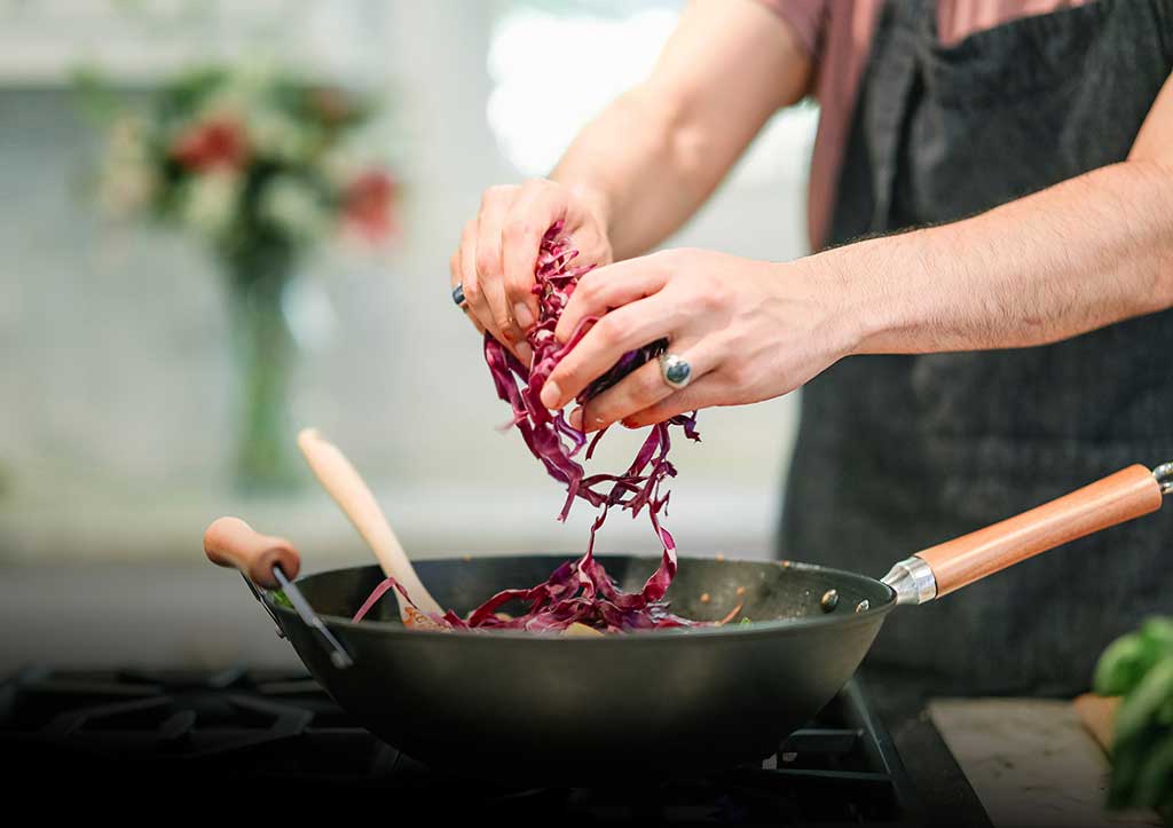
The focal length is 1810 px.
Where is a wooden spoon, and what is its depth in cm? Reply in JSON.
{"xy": [370, 525], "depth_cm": 107.5}
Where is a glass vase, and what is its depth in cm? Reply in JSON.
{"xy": [261, 368], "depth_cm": 205.7}
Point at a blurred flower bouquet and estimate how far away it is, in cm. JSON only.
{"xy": [248, 207], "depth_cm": 199.9}
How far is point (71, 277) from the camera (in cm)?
224.4
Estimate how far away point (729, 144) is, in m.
1.380
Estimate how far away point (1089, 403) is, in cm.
126.4
